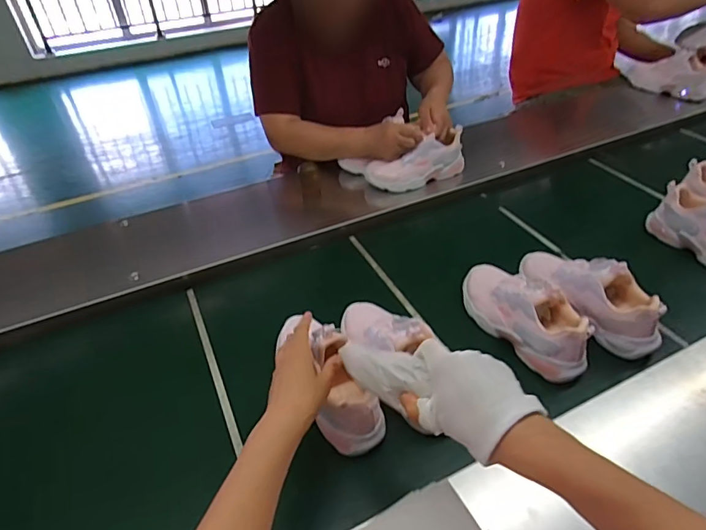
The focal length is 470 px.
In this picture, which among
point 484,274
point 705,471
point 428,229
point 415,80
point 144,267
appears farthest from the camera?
point 144,267

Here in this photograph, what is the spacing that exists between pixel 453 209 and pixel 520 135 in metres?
0.890

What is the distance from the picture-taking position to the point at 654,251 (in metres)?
0.883

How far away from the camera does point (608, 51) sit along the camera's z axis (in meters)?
1.524

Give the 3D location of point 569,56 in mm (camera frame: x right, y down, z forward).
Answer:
(701, -675, 1510)

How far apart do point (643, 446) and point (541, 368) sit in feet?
0.473

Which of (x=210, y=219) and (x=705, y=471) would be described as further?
(x=210, y=219)

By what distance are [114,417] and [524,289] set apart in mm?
706

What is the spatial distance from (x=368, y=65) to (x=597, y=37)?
2.910 feet

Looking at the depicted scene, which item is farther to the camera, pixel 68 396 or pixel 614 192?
pixel 614 192

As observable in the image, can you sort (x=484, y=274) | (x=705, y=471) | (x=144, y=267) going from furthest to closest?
1. (x=144, y=267)
2. (x=484, y=274)
3. (x=705, y=471)

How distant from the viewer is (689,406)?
1.889ft

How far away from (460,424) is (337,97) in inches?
32.97

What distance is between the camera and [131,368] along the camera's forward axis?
32.96 inches

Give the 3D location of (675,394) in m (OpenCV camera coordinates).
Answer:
(0.409, 0.164, 0.591)

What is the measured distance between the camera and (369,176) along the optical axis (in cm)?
97.8

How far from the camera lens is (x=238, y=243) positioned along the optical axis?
6.775 ft

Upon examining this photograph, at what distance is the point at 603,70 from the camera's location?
5.176 ft

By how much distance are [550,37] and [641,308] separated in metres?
1.177

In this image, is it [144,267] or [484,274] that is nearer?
[484,274]

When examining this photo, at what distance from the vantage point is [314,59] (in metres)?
0.981

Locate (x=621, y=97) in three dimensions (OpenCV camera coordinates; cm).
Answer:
(79.5, -49.4, 138.1)

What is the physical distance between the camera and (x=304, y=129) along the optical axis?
39.67 inches
